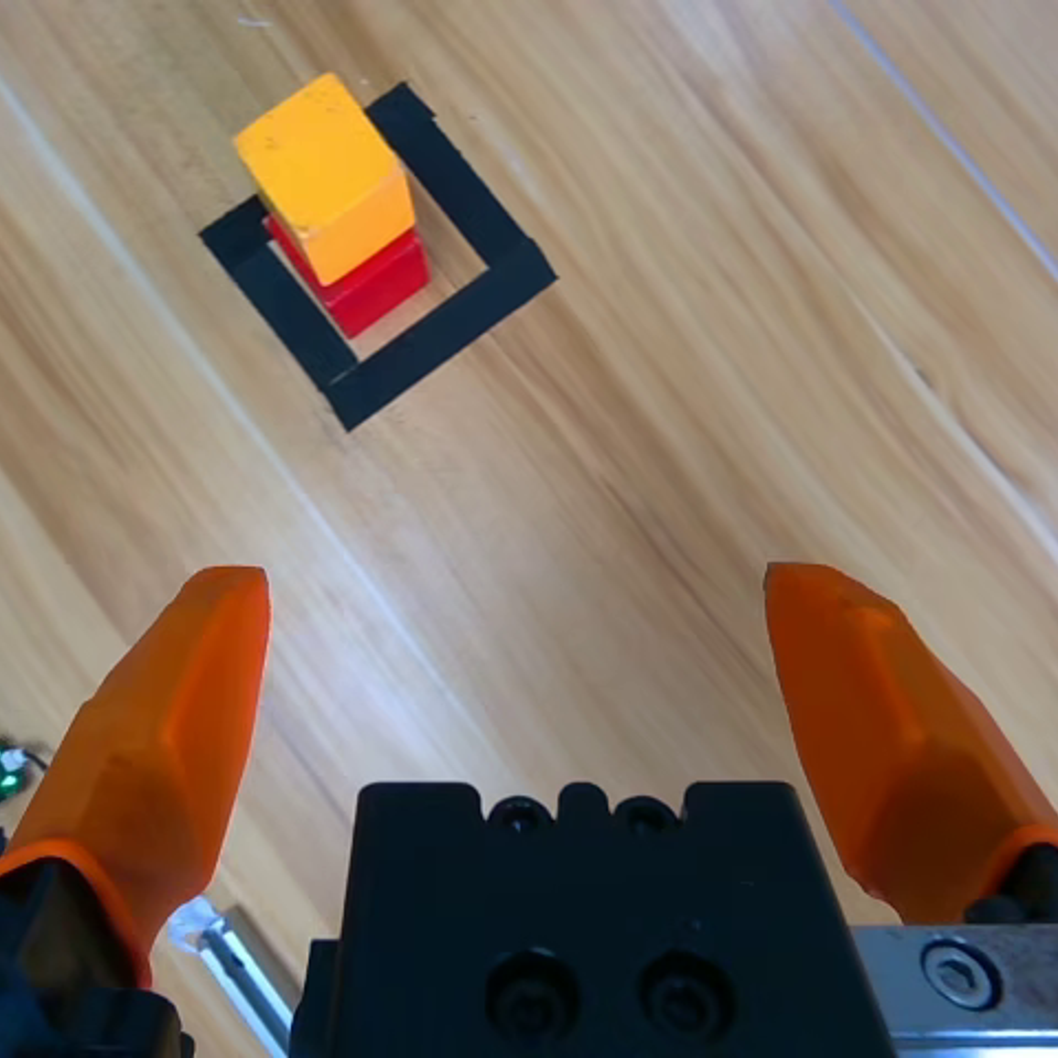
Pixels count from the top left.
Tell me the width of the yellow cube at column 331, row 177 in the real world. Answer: 39mm
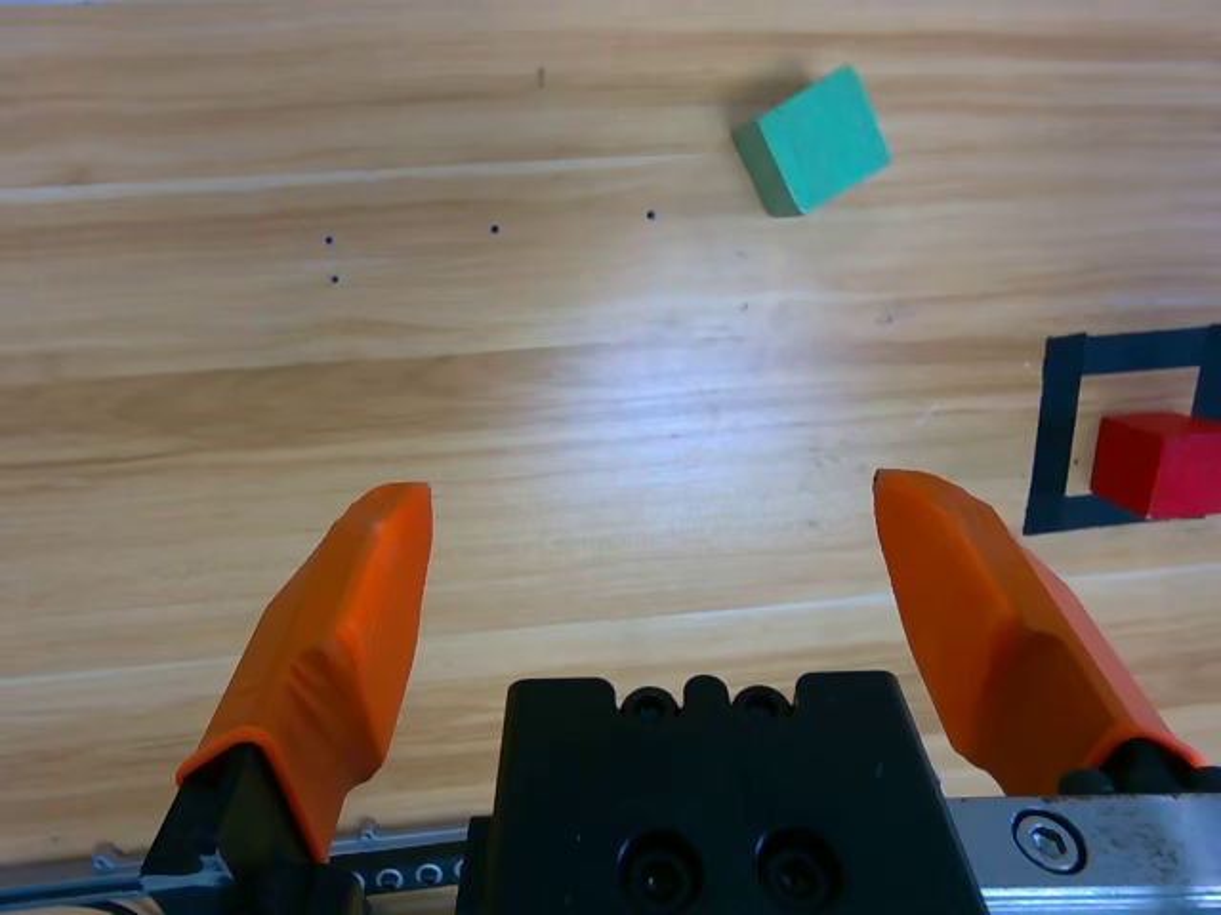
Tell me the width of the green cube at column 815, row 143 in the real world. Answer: 52mm
